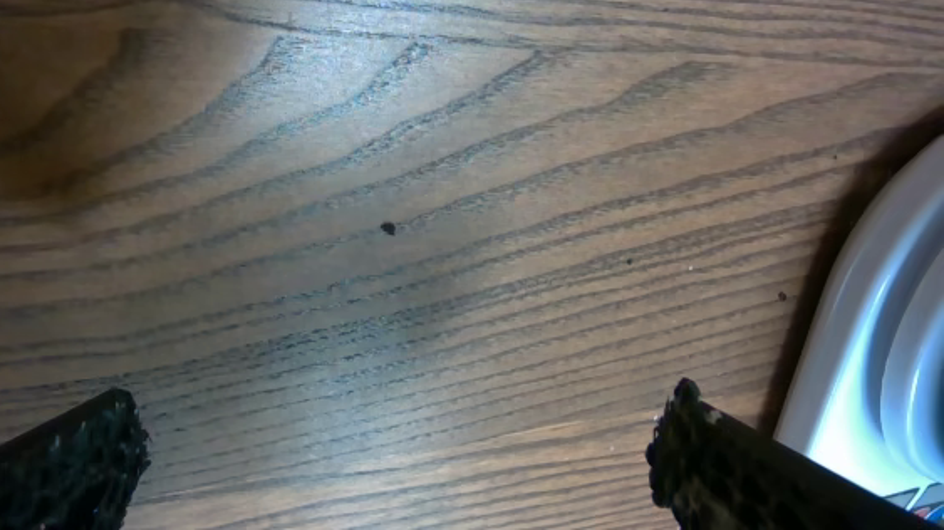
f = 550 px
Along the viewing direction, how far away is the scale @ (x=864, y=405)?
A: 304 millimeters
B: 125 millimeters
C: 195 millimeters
C
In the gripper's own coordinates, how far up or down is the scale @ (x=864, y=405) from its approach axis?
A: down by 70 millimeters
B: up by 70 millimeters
A
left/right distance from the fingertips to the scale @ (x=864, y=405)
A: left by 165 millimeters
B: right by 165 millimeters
B
